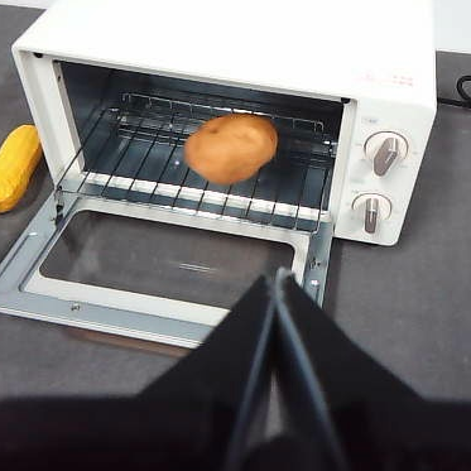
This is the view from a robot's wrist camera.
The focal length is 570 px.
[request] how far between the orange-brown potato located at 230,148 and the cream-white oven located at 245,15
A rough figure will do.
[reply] Around 13 centimetres.
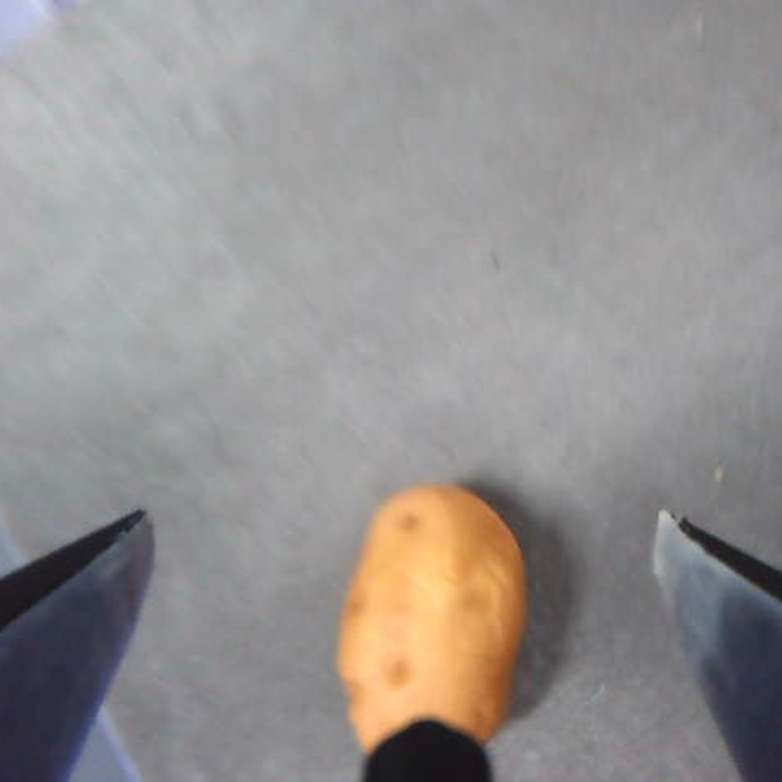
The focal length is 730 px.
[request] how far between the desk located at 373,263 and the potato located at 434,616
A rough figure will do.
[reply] Around 17 centimetres.
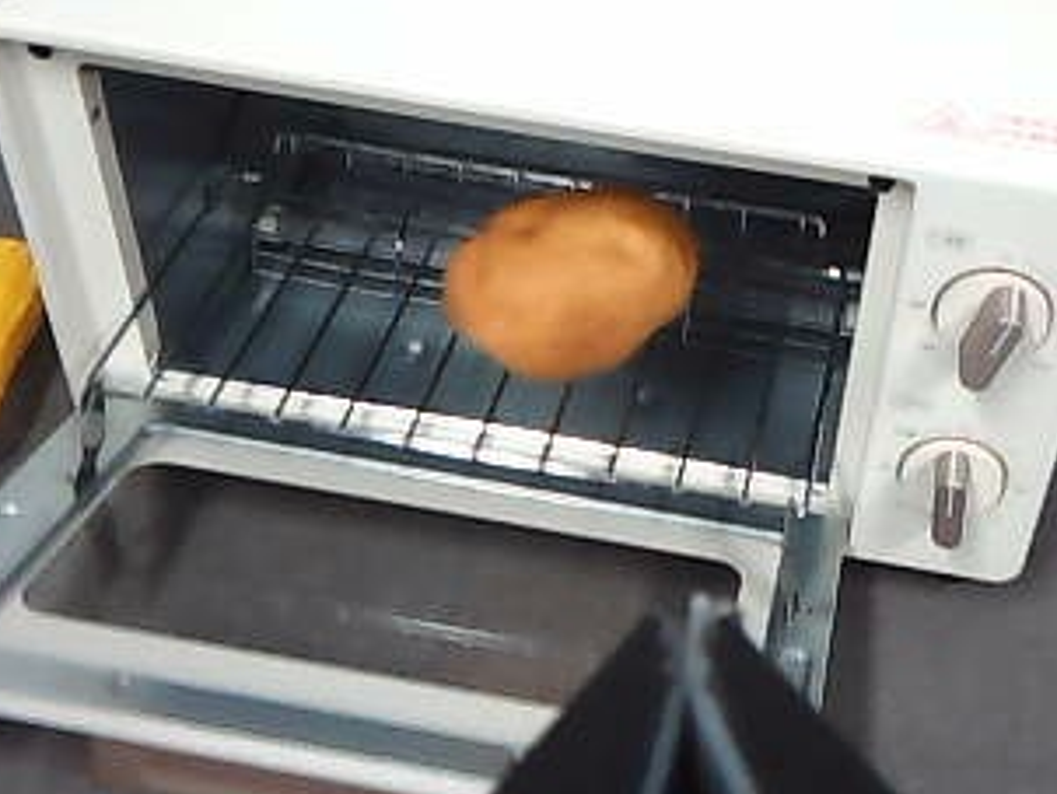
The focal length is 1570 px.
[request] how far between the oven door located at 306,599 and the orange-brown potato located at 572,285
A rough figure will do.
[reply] Around 16 centimetres.
